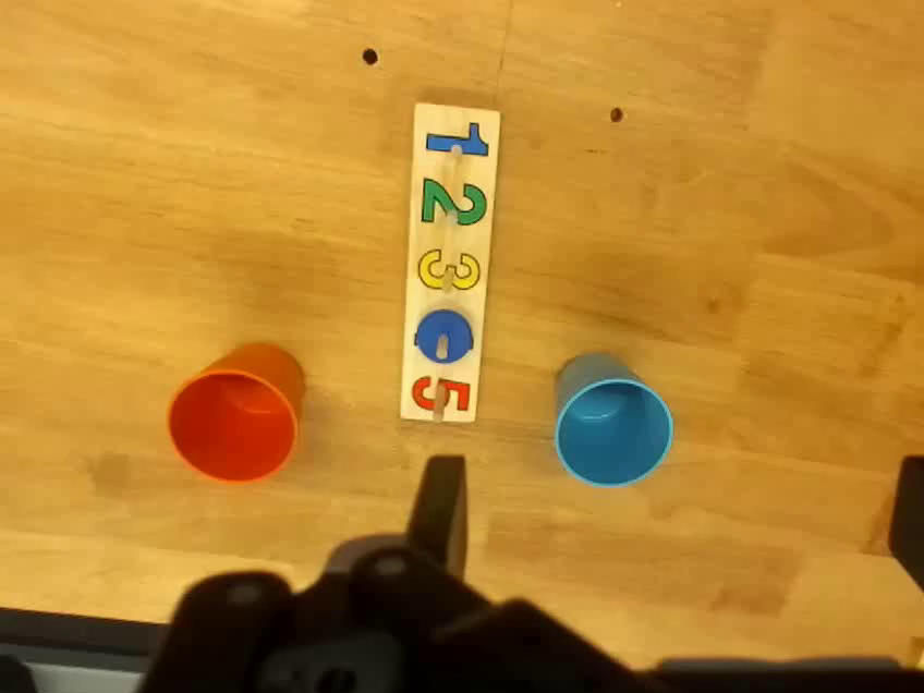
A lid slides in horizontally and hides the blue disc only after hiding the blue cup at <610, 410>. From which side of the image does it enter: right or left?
right
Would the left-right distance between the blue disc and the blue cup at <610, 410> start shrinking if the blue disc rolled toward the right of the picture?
yes
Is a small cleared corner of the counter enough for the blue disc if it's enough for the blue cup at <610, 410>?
yes
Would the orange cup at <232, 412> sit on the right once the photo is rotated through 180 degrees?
yes
